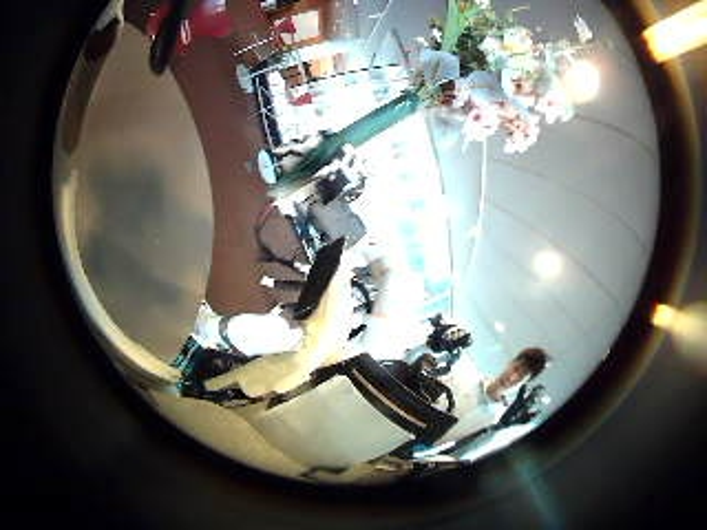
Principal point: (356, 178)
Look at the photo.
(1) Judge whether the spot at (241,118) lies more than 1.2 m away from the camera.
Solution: Yep
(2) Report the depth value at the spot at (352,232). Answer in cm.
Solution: Roughly 20.4 cm.
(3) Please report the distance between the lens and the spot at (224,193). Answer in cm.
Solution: The depth is 147.8 cm.
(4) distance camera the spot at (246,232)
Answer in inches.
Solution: 65.5 in from the camera.
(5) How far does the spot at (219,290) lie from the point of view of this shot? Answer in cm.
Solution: Looks like 96.3 cm.
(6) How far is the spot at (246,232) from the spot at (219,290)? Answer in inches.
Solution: Roughly 30.6 in.
